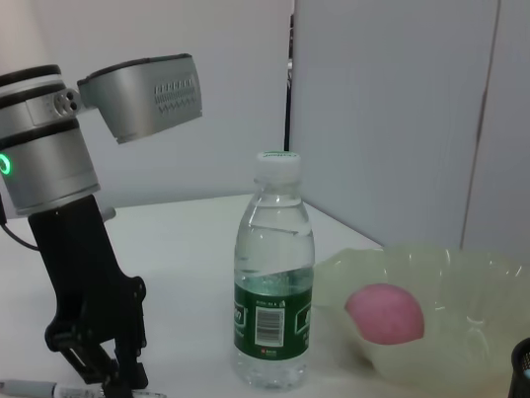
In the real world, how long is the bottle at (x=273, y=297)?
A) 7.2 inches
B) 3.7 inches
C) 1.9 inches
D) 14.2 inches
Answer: A)
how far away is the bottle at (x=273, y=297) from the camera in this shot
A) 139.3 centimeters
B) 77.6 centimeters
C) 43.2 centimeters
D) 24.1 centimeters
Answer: C)
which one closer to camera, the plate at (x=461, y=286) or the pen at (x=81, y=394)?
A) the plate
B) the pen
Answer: B)
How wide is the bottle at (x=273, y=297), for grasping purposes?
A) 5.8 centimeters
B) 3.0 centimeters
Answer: A)
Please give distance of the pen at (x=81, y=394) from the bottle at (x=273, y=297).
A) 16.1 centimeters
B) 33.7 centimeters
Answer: A)
